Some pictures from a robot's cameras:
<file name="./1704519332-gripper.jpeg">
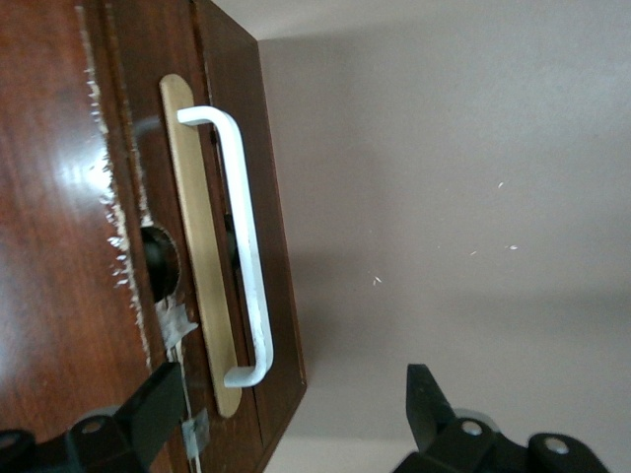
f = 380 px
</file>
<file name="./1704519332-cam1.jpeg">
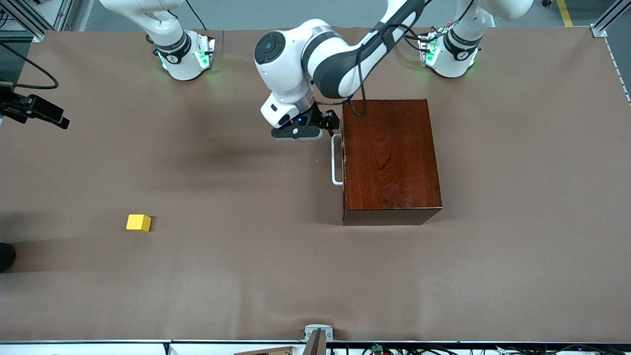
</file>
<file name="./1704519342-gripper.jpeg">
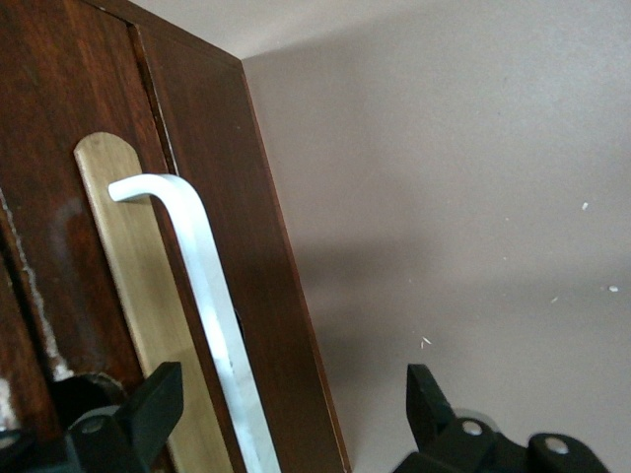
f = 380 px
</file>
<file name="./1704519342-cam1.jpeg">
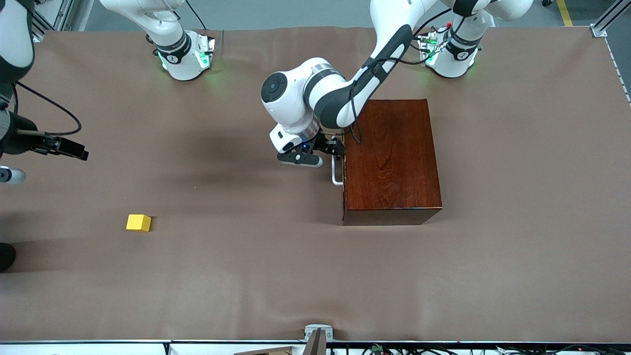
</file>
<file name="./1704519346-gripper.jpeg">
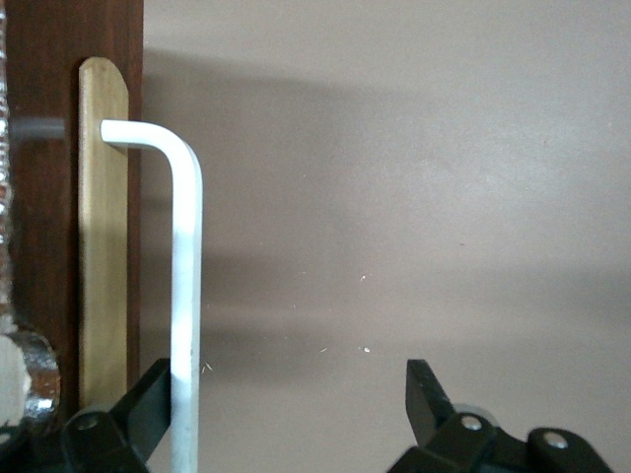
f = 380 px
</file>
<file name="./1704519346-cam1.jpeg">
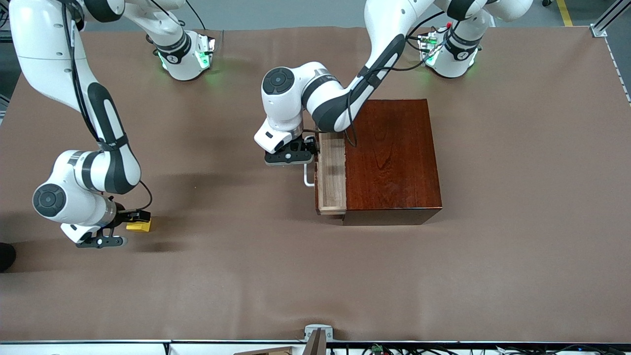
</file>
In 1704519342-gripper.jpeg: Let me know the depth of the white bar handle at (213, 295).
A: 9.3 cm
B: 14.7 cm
B
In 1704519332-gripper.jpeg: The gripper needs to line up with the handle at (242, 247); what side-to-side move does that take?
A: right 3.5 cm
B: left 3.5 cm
B
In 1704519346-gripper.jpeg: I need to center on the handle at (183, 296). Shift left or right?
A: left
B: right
A
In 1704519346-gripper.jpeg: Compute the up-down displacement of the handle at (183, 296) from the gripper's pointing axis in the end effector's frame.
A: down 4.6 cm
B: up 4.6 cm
B
